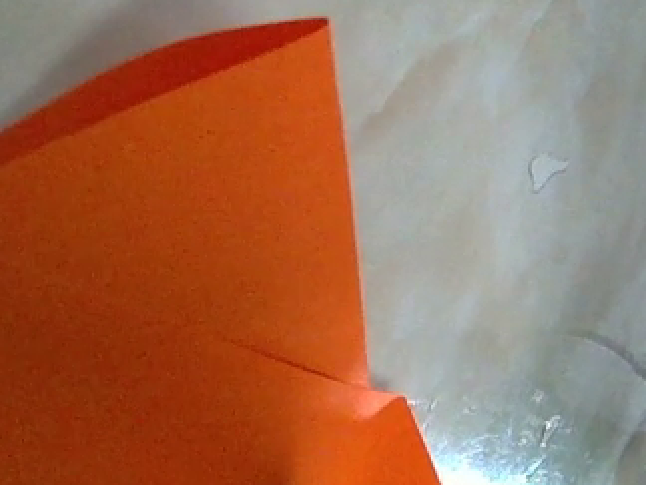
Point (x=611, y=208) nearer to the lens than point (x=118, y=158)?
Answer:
No.
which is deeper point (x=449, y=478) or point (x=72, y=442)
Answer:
point (x=449, y=478)
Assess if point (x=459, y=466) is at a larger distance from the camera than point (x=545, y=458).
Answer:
No.
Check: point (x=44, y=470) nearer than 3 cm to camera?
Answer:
No.
